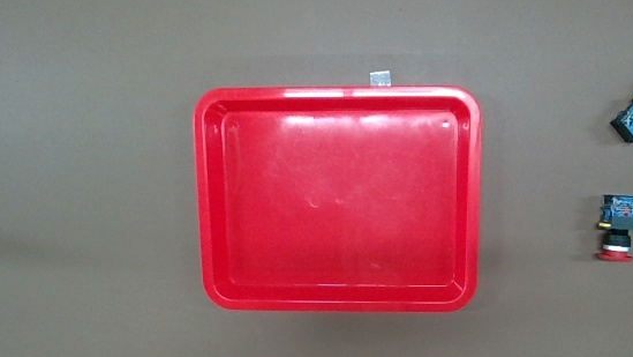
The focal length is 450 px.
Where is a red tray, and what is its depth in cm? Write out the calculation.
Position in the image: (339, 192)
Edges: (198, 199), (479, 199)
Apparent size = 479 - 198 = 281 px
Real size ≈ 33.1 cm
Distance from the camera = focal length · real size / apparent size = 450 · 33.1 / 281 = 53.0 cm
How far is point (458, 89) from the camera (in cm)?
50.0
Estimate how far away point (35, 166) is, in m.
0.558
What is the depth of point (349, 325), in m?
0.575
